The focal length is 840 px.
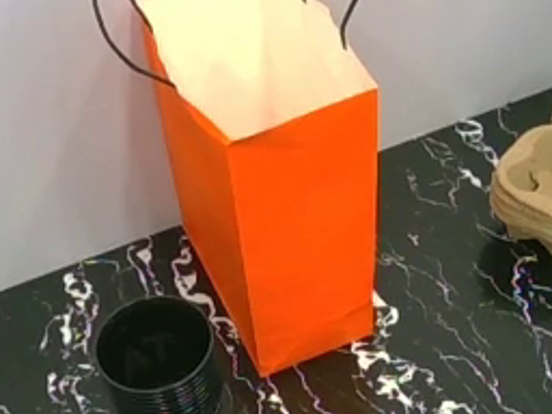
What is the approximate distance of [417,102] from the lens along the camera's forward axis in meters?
0.924

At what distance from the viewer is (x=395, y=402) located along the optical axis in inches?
28.09

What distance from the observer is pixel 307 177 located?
1.991 ft

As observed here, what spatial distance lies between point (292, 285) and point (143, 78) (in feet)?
0.776

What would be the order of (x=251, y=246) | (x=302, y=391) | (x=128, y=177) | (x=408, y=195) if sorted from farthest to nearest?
(x=408, y=195), (x=128, y=177), (x=302, y=391), (x=251, y=246)

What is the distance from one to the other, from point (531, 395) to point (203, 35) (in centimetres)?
39.4

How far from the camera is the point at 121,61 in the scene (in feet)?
2.438

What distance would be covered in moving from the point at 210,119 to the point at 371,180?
0.437 feet

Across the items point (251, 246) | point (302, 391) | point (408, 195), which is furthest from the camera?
point (408, 195)

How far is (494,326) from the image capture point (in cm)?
76.2

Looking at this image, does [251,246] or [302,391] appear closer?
[251,246]

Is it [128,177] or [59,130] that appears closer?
[59,130]

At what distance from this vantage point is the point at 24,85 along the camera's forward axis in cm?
71.5

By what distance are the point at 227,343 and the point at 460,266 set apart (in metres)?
0.232

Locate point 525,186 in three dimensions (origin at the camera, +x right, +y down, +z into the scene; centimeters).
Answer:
(22.9, -1.6, 82.2)

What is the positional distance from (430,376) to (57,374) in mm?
339

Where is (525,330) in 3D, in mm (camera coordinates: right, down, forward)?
(217, 110, 757)

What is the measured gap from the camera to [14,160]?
754 mm

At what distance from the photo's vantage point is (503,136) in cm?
94.0

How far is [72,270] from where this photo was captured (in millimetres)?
856

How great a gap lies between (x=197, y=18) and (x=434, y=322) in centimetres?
33.7

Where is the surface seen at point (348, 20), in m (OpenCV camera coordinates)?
(0.063, -0.167, 0.811)
